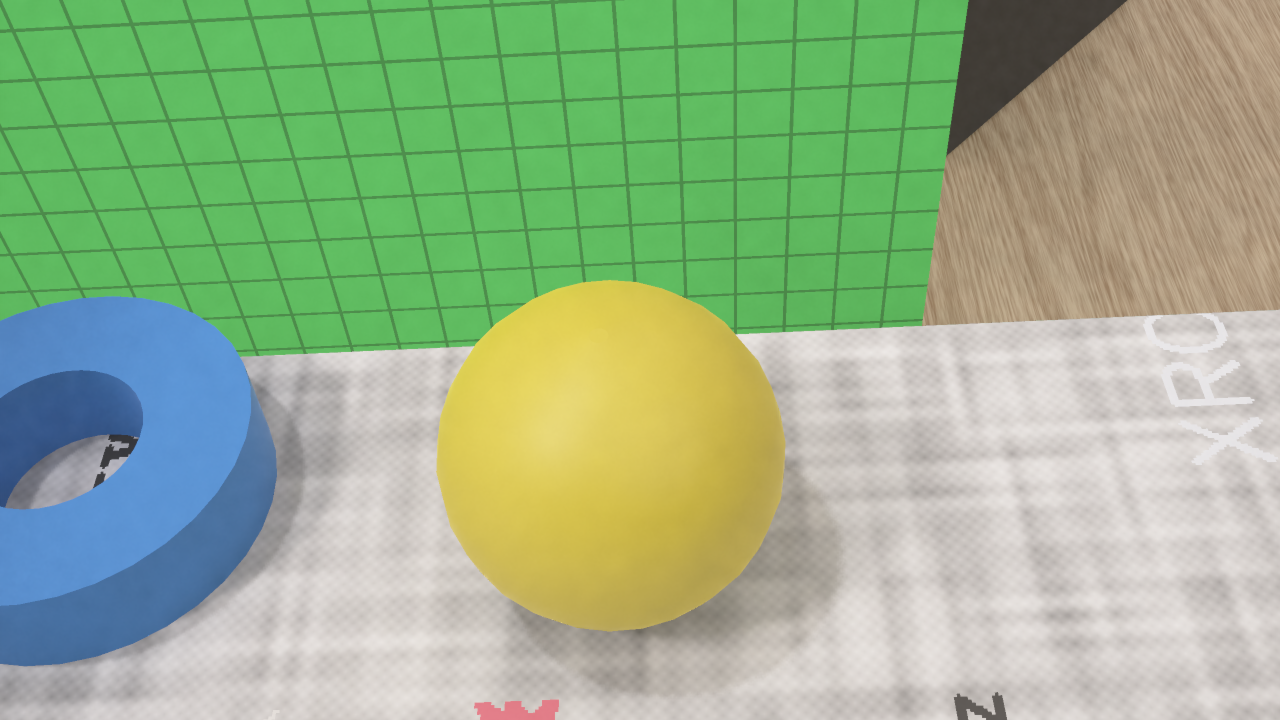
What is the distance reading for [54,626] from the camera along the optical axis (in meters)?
0.231

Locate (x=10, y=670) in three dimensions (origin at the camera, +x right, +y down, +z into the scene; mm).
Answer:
(-108, 53, 239)

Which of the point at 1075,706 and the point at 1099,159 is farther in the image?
the point at 1099,159

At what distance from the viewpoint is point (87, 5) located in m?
0.628

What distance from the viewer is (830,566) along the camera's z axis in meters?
0.244

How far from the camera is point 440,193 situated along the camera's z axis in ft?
2.340

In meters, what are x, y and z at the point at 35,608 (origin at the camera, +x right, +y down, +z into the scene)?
(-0.099, 0.041, 0.226)

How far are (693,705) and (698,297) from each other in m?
0.553

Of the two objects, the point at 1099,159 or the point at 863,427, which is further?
the point at 1099,159

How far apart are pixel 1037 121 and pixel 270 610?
1.495 meters

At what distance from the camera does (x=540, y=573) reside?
0.207m

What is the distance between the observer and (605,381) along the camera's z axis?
7.93 inches

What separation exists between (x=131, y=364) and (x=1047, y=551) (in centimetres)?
17.1

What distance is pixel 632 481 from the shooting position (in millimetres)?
199

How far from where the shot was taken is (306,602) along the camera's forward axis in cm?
24.5

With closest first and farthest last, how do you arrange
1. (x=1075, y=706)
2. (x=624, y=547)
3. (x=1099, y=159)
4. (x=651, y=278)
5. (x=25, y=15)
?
(x=624, y=547)
(x=1075, y=706)
(x=25, y=15)
(x=651, y=278)
(x=1099, y=159)

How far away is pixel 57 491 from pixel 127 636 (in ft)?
0.134
